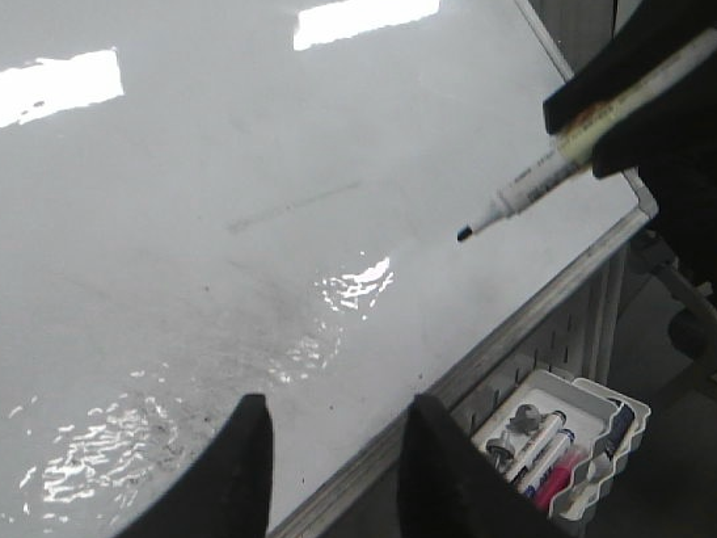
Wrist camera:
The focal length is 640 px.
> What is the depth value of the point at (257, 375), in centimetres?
34.7 cm.
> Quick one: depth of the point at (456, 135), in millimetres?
523 mm.
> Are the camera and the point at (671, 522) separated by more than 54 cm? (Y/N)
Y.
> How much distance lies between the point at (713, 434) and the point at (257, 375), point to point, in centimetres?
149.2 cm.
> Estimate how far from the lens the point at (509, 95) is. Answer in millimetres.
588 mm.
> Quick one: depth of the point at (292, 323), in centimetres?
37.1 cm.
